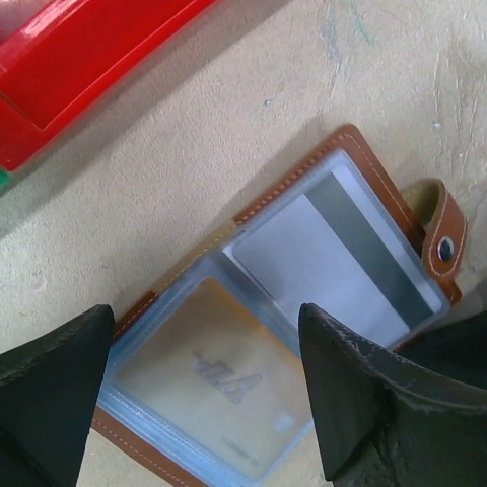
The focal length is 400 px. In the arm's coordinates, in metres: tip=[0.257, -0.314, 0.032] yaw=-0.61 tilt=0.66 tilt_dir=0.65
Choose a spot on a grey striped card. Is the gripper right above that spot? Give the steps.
Grey striped card: pixel (333, 254)
Going straight down, the gripper lands at: (200, 305)
Error right in the picture ~ 0.054 m
Error up in the picture ~ 0.018 m
Picture right, in the arm's axes = (cos(yaw), sin(yaw)) = (cos(-0.61), sin(-0.61)) = (0.820, -0.573)
Picture up, in the arm's axes = (-sin(yaw), cos(yaw)) = (0.573, 0.820)
Move = error right * picture right + error up * picture up = 0.054 * (0.820, -0.573) + 0.018 * (0.573, 0.820) = (0.055, -0.016) m
New position = tip + move = (0.257, -0.314) + (0.055, -0.016) = (0.312, -0.330) m
Length of the move = sqrt(0.055**2 + (-0.016)**2) = 0.057 m
Lined up (within 0.02 m)? 0.057 >= 0.02, so no
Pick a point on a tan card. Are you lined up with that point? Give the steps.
Tan card: pixel (212, 391)
Going straight down, the gripper lands at: (200, 305)
Error right in the picture ~ 0.004 m
Error up in the picture ~ -0.039 m
Picture right, in the arm's axes = (cos(yaw), sin(yaw)) = (cos(-0.61), sin(-0.61)) = (0.820, -0.573)
Picture up, in the arm's axes = (-sin(yaw), cos(yaw)) = (0.573, 0.820)
Move = error right * picture right + error up * picture up = 0.004 * (0.820, -0.573) + (-0.039) * (0.573, 0.820) = (-0.019, -0.034) m
New position = tip + move = (0.257, -0.314) + (-0.019, -0.034) = (0.238, -0.348) m
Length of the move = sqrt((-0.019)**2 + (-0.034)**2) = 0.039 m
Lined up (within 0.02 m)? 0.039 >= 0.02, so no
